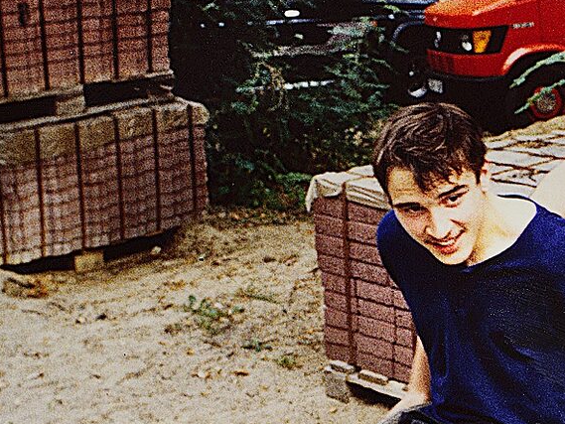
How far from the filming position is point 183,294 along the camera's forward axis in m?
7.55

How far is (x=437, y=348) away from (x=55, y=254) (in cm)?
515

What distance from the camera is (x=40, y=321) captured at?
710cm

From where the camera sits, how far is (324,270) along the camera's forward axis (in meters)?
5.66

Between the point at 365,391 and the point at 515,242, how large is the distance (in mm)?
2935

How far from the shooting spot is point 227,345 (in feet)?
21.6

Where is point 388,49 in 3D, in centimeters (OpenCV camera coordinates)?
(99, -151, 1239)

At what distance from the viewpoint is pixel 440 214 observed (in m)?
2.74

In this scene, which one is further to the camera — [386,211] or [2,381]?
[2,381]

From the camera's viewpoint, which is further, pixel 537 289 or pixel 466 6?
pixel 466 6

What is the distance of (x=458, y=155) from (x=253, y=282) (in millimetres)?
5055

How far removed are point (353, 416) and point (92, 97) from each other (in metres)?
3.40

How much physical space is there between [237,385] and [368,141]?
201 inches

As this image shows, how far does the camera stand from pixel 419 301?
2.98m

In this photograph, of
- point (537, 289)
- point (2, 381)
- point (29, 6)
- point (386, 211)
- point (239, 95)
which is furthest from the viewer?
point (239, 95)

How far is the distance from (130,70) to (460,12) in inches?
156

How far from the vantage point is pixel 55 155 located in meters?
7.66

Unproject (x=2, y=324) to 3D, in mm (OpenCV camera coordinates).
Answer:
(-1443, 585, 7060)

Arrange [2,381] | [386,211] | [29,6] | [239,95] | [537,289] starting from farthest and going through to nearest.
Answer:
[239,95] > [29,6] > [2,381] > [386,211] > [537,289]

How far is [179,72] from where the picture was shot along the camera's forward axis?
384 inches

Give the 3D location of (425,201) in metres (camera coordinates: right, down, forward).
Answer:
(0.29, -0.02, 2.74)

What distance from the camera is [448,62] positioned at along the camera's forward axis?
445 inches

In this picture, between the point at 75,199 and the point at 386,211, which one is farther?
the point at 75,199
